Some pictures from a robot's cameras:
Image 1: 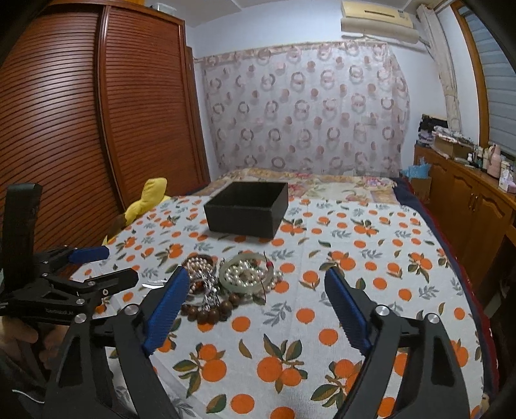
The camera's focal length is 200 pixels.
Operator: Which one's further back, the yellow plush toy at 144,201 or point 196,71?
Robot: Point 196,71.
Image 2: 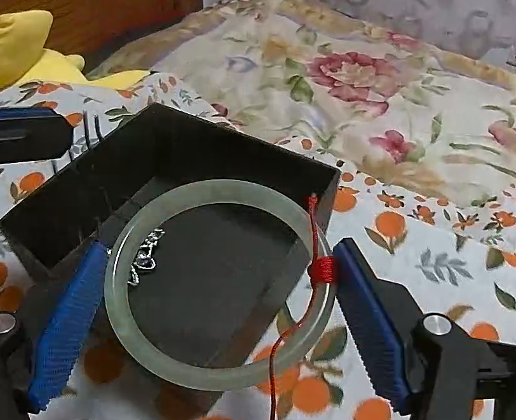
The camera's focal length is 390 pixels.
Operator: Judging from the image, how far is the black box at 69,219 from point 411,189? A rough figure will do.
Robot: 0.6 m.
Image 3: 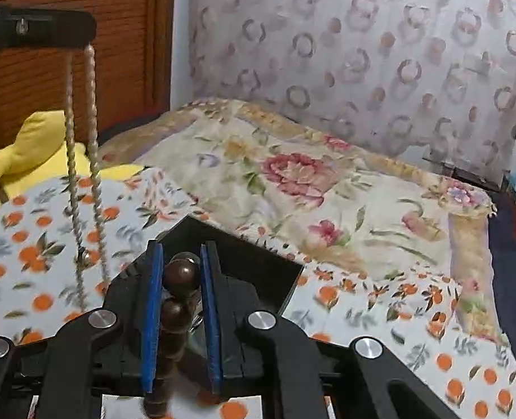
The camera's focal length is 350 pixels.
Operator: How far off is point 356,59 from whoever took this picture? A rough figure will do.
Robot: 1.8 m.
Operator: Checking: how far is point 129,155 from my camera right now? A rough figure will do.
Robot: 1.0 m.
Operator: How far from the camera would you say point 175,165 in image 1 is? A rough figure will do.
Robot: 1.2 m.
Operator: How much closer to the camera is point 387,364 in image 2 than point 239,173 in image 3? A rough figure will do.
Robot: 1.0 m.
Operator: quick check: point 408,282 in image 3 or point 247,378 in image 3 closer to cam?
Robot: Point 247,378 in image 3.
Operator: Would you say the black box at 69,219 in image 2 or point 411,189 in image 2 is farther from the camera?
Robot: Point 411,189 in image 2.
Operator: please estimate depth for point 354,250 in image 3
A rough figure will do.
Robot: 0.9 m.
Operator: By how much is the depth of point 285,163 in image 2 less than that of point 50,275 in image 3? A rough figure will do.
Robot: 0.1 m.
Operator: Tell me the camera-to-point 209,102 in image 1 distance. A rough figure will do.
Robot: 2.1 m.
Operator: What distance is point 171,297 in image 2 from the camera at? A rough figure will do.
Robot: 0.2 m.
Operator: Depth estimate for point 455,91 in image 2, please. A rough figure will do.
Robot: 0.9 m.
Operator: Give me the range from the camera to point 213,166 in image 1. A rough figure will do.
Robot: 2.5 m.
